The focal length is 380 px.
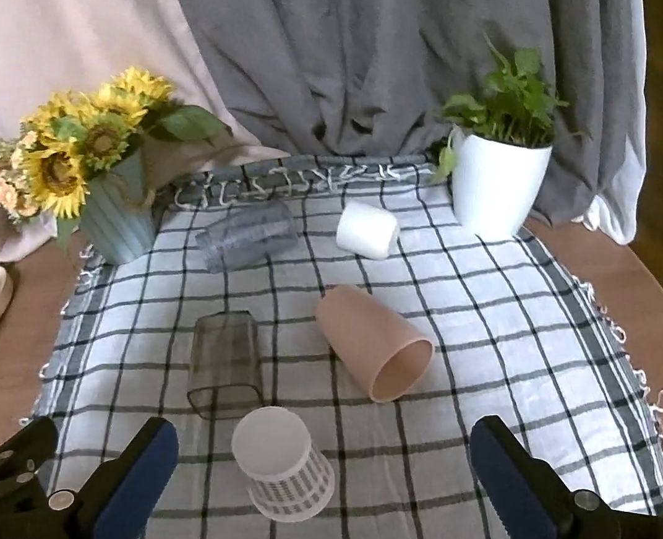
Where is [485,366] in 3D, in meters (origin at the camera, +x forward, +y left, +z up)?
(0.361, -0.160, -0.097)

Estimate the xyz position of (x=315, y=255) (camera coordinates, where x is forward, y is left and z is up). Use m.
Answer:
(0.507, 0.021, 0.018)

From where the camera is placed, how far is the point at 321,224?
0.556 m

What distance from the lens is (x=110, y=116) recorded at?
0.369 metres

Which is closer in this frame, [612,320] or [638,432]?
[638,432]

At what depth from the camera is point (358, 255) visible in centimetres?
50.3

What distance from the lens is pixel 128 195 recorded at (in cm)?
46.0

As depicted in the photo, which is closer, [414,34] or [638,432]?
[638,432]

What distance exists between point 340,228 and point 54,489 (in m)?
0.446

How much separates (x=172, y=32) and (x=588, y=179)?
2.212 ft

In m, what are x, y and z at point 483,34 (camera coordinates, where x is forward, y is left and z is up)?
(0.456, -0.223, 0.354)

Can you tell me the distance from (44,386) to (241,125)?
0.521 meters

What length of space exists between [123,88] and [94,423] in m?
0.414

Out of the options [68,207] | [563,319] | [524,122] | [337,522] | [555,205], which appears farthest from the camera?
[555,205]

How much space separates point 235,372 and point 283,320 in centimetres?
12.0

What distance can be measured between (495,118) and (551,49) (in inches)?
6.47

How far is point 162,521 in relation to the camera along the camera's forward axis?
0.252 meters

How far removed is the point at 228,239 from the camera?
458 millimetres

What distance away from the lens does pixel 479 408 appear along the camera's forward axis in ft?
1.070

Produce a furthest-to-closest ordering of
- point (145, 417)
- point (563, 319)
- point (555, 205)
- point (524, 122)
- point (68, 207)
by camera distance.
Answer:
point (555, 205) > point (524, 122) > point (563, 319) > point (68, 207) > point (145, 417)

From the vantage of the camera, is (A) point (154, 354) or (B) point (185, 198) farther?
(B) point (185, 198)

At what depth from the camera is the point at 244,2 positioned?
0.413 metres

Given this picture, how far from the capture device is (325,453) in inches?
11.95
